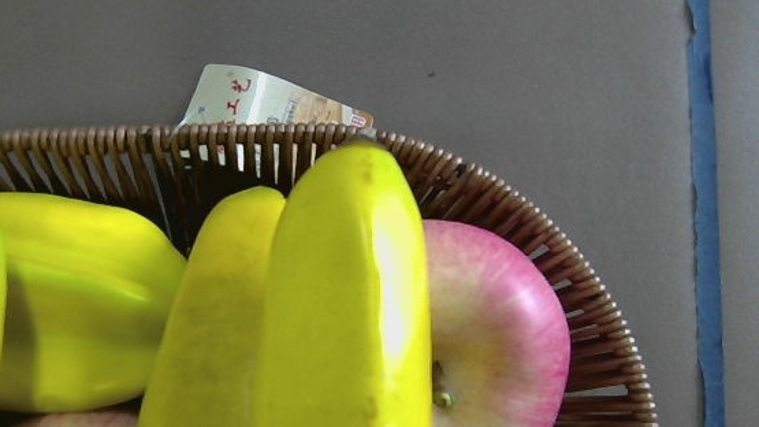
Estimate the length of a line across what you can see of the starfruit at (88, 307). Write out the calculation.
Actual size ≈ 6.8 cm
Endpoints: (88, 203), (88, 409)
Size in pixels = 409 - 203 = 206 px
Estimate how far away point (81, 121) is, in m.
0.257
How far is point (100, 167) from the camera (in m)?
0.217
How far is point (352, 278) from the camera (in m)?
0.137
